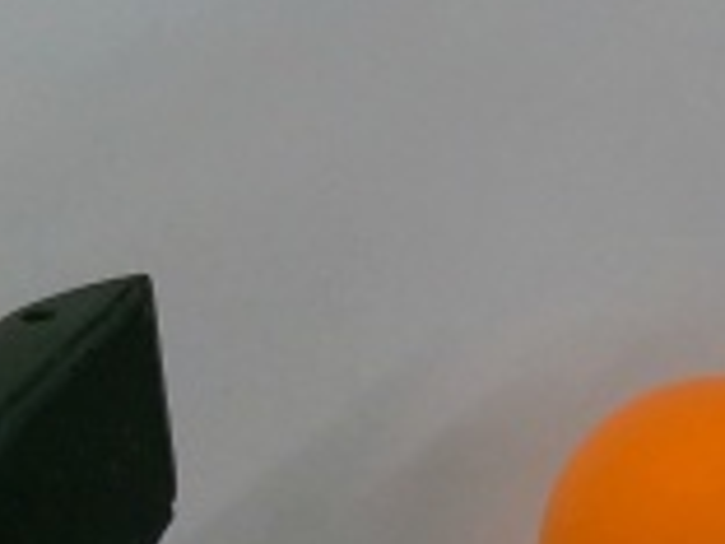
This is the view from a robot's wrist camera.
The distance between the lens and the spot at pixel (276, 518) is 127 mm.
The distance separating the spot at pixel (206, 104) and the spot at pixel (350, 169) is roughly 25 mm.
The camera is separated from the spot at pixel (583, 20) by 167 mm.
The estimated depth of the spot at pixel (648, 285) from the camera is 141 mm.
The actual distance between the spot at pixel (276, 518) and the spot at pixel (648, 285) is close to 61 mm.
